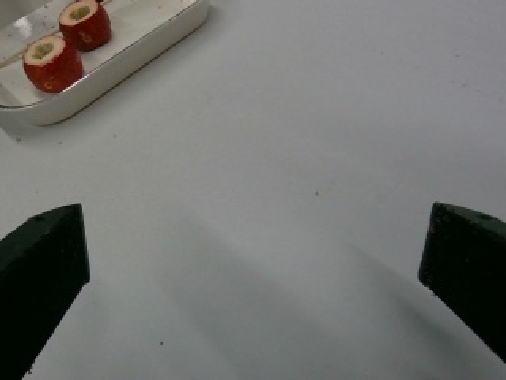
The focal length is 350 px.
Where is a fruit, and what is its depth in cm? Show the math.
Location: (52, 64)
Opposite edges: (29, 80), (74, 48)
Size in the image = √((74 − 29)² + (80 − 48)²) = 55 px
True size ≈ 3.0 cm
Depth = focal length × true size ÷ size in the image = 350 × 3.0 ÷ 55 = 19.1 cm
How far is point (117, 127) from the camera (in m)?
0.174
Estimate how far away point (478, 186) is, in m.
0.123
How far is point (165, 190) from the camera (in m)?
0.146
